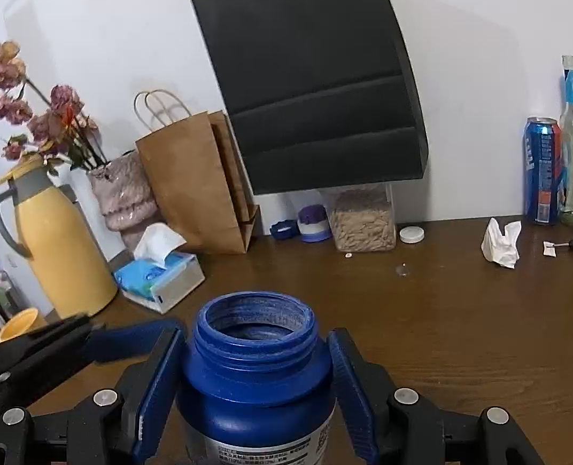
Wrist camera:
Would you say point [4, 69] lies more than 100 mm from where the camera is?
Yes
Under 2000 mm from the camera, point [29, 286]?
Yes
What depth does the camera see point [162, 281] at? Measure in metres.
0.467 m
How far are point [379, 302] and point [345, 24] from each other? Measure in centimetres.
32.9 cm
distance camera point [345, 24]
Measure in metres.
0.317 m
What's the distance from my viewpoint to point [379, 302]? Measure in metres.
0.382 m
